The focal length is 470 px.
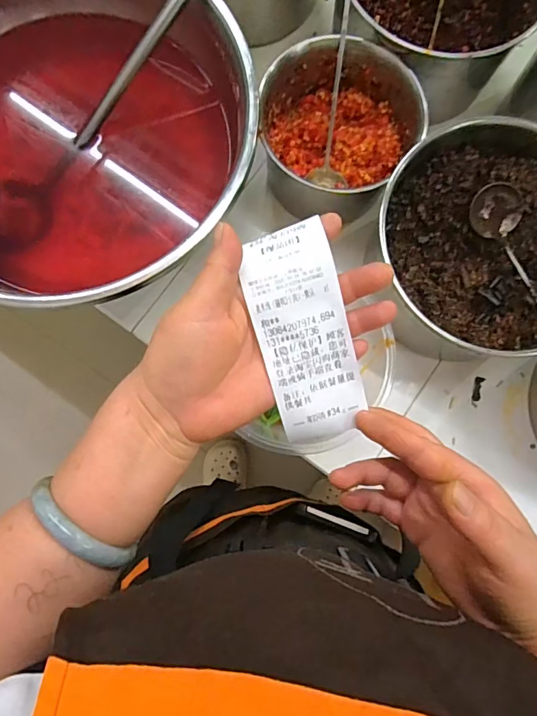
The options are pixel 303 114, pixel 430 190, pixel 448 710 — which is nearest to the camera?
pixel 448 710

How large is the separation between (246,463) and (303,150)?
2.982 feet

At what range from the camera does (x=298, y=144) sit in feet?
1.712

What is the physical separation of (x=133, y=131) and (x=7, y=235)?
17.6 centimetres

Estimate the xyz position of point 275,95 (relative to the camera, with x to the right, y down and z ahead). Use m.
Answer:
(0.007, -0.269, 0.486)

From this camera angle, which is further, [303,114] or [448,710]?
[303,114]

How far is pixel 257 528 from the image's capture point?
15.59 inches

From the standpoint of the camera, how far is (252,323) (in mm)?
280

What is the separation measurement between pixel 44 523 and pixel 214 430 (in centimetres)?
10.4

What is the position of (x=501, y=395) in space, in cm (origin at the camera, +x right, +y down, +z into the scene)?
(25.5, 4.1, 52.0)

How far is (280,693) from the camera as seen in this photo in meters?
0.173

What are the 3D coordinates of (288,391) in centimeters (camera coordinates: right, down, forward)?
(1.2, 2.1, 29.4)

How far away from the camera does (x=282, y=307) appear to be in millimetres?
279

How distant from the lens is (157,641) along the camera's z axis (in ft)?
0.618

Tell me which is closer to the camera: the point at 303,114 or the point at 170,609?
the point at 170,609

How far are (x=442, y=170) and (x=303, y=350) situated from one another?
0.280 m

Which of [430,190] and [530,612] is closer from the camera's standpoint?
[530,612]

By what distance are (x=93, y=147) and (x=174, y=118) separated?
0.304 feet

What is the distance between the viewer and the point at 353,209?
1.777ft

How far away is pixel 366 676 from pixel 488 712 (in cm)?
5.4

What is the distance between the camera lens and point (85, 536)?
26.2cm

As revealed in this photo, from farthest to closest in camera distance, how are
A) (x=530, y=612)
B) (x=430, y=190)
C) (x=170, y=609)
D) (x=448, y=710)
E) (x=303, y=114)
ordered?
1. (x=303, y=114)
2. (x=430, y=190)
3. (x=530, y=612)
4. (x=170, y=609)
5. (x=448, y=710)

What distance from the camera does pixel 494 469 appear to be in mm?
512
